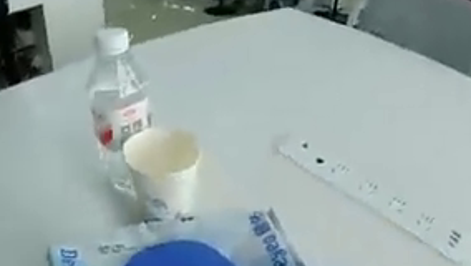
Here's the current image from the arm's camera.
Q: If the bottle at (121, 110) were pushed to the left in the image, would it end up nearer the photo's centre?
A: no
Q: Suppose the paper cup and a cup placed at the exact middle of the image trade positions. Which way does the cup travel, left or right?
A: left
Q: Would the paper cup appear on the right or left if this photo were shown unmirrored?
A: left
